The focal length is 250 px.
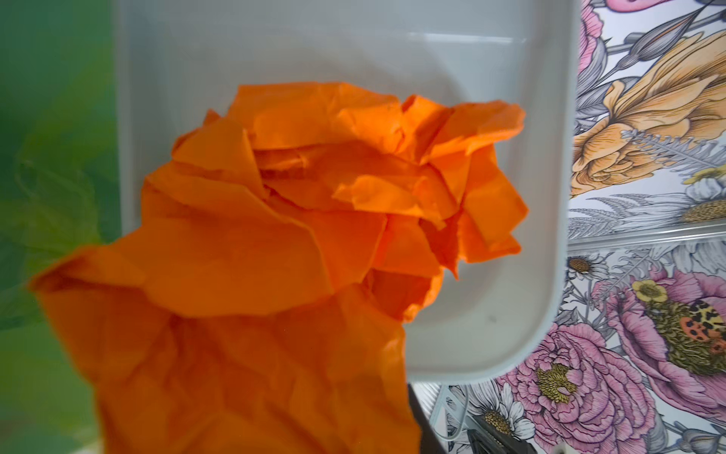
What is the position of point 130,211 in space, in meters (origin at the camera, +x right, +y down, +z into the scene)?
(-0.075, -0.002, 0.086)

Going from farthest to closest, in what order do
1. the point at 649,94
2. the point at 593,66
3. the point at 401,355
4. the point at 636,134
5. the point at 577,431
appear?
the point at 577,431 → the point at 636,134 → the point at 649,94 → the point at 593,66 → the point at 401,355

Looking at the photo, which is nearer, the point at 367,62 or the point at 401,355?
the point at 401,355

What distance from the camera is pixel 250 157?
0.234 feet

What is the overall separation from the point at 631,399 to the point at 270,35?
1.053 m

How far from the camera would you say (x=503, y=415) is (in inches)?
31.89

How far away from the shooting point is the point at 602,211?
0.667 meters

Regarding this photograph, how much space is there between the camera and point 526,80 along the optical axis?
3.95 inches

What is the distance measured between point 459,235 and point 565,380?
983 millimetres

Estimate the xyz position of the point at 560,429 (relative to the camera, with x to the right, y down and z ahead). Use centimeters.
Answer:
(58.0, 55.3, 71.5)

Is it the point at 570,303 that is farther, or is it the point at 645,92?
the point at 570,303

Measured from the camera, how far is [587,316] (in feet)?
2.487

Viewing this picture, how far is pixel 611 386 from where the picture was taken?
68.1 centimetres

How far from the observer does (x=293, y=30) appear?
0.273 ft

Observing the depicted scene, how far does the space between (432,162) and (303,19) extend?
0.200 ft

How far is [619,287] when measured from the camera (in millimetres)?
737

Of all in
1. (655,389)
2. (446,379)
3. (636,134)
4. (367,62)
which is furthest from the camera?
(655,389)

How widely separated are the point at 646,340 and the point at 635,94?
2.133 ft

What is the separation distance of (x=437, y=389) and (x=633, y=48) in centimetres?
61.6

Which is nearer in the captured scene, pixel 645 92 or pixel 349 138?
pixel 349 138

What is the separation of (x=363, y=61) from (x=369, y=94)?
1.8 centimetres

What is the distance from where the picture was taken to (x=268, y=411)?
0.195 ft

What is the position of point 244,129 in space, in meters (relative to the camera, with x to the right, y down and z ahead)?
(-0.031, -0.023, 0.072)
